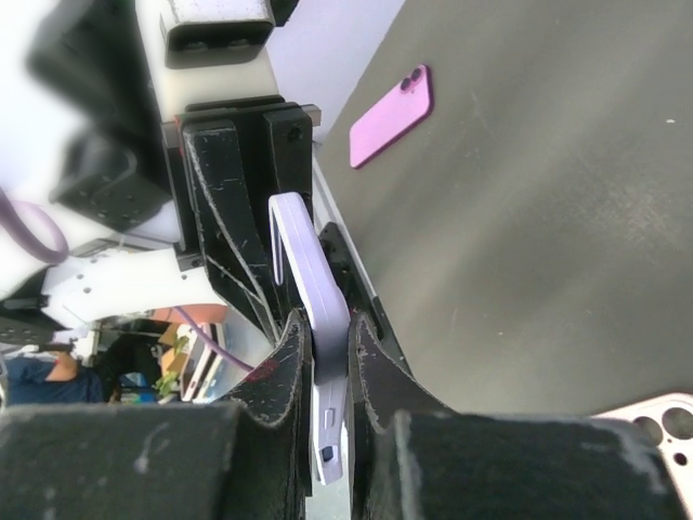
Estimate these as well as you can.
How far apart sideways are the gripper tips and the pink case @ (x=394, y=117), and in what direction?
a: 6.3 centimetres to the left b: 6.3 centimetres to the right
b
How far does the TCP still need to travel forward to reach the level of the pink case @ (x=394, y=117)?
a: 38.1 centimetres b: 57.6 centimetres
a
